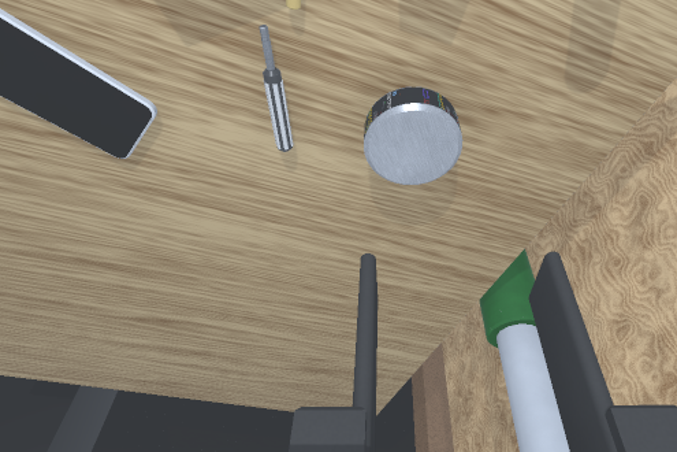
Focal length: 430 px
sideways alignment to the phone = 29.6 cm to the left
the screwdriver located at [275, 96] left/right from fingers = 11.2 cm to the left
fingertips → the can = 24.6 cm
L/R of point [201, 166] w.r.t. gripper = Left
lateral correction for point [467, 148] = 5.6 cm to the right
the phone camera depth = 34.6 cm
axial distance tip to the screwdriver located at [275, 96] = 24.1 cm
